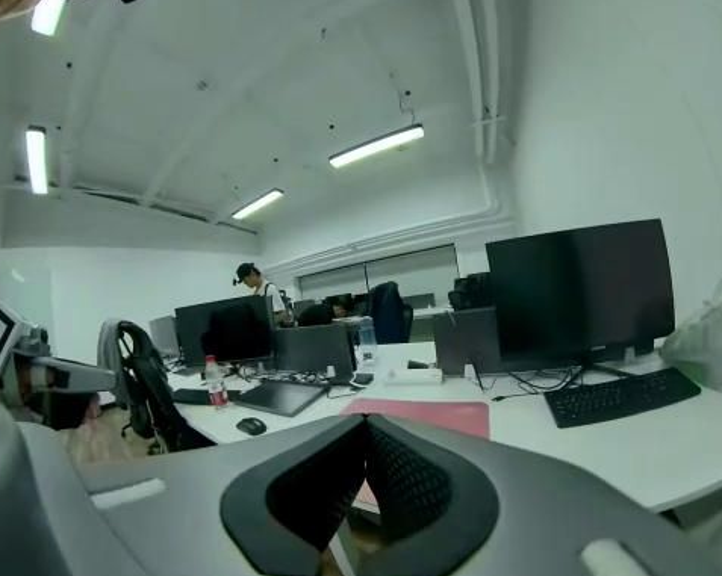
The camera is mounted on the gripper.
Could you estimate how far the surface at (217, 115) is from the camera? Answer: 2.03 m
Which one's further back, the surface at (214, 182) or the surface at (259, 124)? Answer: the surface at (214, 182)
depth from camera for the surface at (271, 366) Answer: 1.23 m
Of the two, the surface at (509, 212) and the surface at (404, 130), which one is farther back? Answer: the surface at (509, 212)
